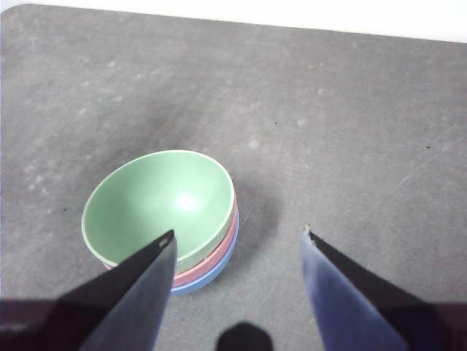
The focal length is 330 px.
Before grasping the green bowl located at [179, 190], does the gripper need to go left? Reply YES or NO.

YES.

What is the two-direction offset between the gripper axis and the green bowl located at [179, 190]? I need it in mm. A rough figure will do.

Left by 74mm and down by 94mm.

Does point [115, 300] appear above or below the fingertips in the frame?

Below.

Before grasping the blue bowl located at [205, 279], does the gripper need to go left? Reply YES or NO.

YES.

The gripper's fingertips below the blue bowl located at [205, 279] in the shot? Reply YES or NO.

NO.

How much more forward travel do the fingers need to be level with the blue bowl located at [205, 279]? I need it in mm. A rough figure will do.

155mm.

